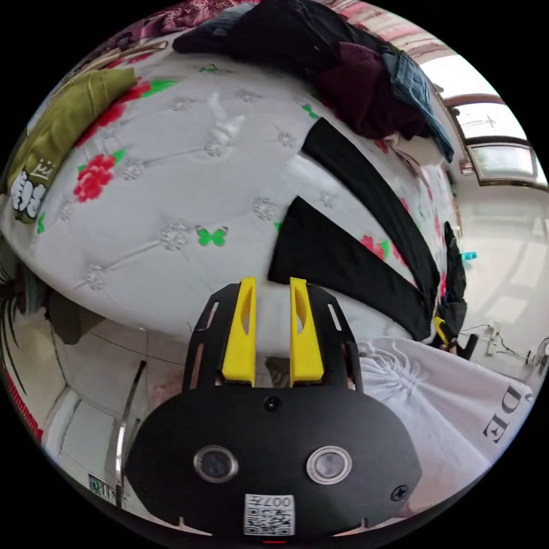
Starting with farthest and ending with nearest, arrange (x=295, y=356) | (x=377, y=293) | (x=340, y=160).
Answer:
(x=377, y=293) > (x=340, y=160) > (x=295, y=356)

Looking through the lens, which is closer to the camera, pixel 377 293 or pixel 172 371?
pixel 377 293

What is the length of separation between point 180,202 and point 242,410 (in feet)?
0.687

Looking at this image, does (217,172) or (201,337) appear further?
(217,172)

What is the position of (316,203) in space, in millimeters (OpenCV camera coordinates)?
(64, -120, 237)

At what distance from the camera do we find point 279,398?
48 mm

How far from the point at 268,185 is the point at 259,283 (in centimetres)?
13.9

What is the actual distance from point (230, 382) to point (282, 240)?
18.7cm

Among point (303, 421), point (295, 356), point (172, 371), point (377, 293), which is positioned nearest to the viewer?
point (303, 421)

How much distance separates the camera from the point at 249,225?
0.652ft

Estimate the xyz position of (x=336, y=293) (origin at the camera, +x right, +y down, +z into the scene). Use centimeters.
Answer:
(10.3, 2.4, 26.5)

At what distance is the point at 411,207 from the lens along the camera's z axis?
0.387 meters

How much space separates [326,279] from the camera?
0.817 ft

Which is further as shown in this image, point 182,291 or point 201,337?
point 182,291

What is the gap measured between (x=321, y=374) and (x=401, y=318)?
0.476 m

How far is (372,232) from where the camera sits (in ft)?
0.972

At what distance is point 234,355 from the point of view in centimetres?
6.8

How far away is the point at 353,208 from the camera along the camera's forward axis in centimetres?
27.0

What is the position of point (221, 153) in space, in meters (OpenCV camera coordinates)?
(-0.075, -0.172, 0.174)

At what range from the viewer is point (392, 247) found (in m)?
0.333

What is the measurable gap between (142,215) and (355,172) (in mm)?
370

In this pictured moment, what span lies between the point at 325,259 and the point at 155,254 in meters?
0.237

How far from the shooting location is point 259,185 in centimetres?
19.9
